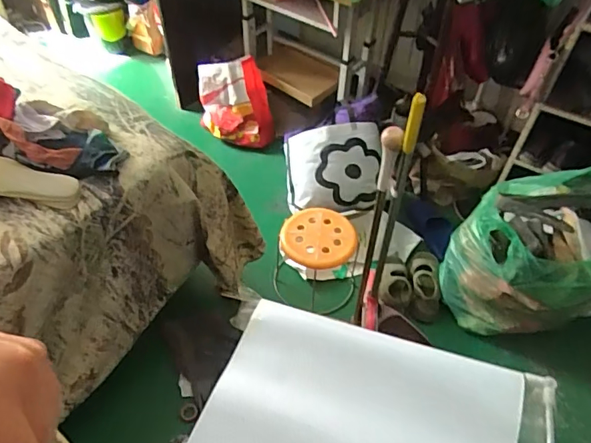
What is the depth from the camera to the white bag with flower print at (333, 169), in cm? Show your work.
Opposite edges: (285, 168), (380, 168)
True size across the view ≈ 32.9 cm
Size in pixels = 380 - 285 = 95 px
Focal length ≈ 480 px
Depth = focal length · true size / size in pixels = 480 · 32.9 / 95 = 166.2 cm
